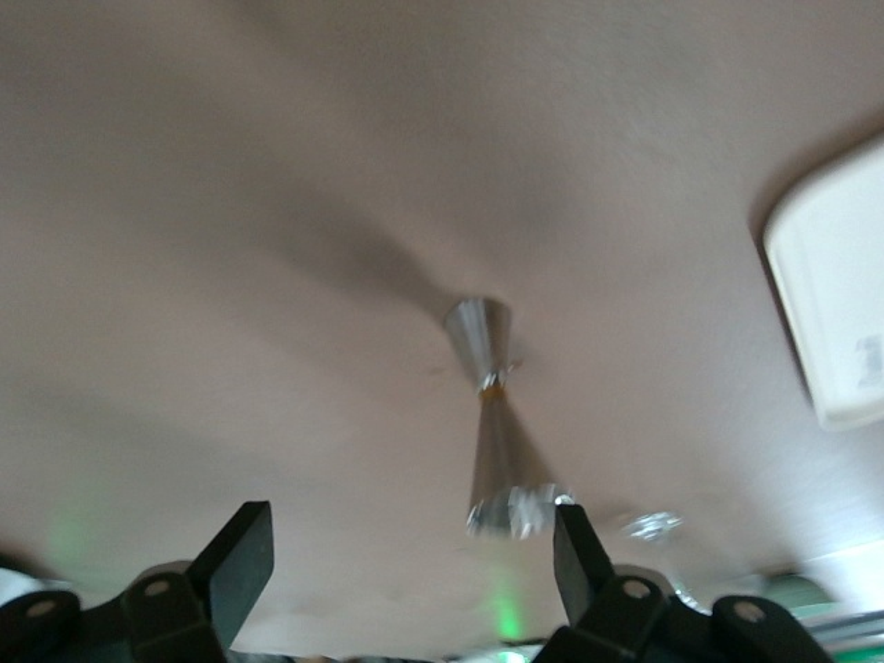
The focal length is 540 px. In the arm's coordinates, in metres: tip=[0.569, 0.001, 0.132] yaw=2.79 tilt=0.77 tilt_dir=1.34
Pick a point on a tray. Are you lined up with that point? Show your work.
Tray: pixel (828, 299)
Spot straight below the gripper: (385, 246)
Error right in the image ≈ 0.267 m
Error up in the image ≈ -0.072 m
Image right, in the arm's axes = (cos(yaw), sin(yaw)) = (cos(2.79), sin(2.79)) = (-0.939, 0.344)
Image up, in the arm's axes = (-sin(yaw), cos(yaw)) = (-0.344, -0.939)
Move = error right × image right + error up × image up = 0.267 × (-0.939, 0.344) + (-0.072) × (-0.344, -0.939) = (-0.226, 0.159) m
Target = tip + move = (0.569, 0.001) + (-0.226, 0.159) = (0.343, 0.160) m
Distance to move = √((-0.226)² + 0.159²) = 0.276 m
Lined up (within 0.02 m)? 0.276 ≥ 0.02, so no
